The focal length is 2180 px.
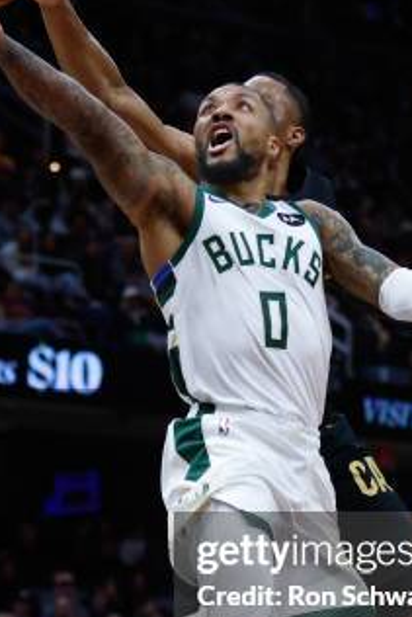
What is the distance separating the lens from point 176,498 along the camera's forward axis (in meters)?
6.51

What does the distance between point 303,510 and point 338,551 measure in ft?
0.58

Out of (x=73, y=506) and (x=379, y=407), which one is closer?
(x=379, y=407)

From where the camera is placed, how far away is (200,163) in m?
6.93

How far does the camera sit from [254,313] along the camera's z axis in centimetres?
660

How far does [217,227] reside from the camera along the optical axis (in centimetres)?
665

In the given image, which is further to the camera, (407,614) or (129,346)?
(129,346)

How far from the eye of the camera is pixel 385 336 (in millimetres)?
23270

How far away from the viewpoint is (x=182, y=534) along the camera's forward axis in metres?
6.46

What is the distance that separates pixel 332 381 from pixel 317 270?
47.9 feet

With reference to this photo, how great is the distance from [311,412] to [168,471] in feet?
1.55

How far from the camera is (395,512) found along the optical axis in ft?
22.8

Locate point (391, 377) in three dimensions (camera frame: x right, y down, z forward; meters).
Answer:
(1.92, 0.72, 22.51)

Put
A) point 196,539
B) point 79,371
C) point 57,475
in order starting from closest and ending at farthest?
point 196,539
point 79,371
point 57,475

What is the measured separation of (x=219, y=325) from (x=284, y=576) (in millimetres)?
788

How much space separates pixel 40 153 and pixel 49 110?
57.3ft

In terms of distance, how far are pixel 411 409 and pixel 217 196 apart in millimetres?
15876

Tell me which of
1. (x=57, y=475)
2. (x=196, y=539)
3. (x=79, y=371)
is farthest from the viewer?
(x=57, y=475)

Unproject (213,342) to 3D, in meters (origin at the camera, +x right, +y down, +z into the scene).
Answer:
(0.02, 0.10, 6.59)

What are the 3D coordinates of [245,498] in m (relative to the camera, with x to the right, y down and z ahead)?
(0.11, 0.56, 6.35)

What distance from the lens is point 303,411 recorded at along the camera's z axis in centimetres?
664

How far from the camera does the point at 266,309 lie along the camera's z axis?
662 centimetres

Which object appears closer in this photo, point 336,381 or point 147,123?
point 147,123
